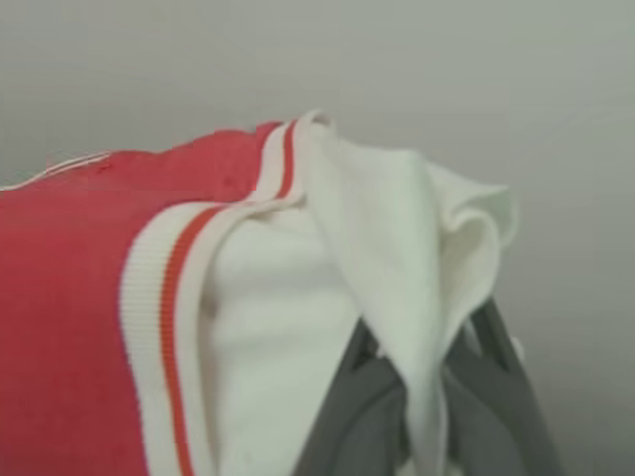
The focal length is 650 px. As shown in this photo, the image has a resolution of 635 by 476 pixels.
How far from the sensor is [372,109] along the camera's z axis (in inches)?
11.91

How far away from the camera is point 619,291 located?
338mm

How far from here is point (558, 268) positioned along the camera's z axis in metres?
0.338

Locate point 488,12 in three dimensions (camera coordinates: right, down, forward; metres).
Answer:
(0.070, -0.093, 0.257)

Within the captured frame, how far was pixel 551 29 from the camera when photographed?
254mm

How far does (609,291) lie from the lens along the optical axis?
1.115 ft

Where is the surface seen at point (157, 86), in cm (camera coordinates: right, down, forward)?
(-7.6, -7.4, 32.6)

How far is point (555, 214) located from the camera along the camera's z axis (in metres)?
0.315

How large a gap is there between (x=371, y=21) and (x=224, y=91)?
0.272 ft

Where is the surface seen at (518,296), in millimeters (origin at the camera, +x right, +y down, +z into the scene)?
(116, 34, 360)

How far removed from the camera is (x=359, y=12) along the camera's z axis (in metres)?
0.273

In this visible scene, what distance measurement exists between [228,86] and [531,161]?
150 millimetres

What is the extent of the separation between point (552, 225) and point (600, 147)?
0.173 ft

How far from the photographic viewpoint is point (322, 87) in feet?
0.990

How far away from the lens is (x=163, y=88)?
327mm
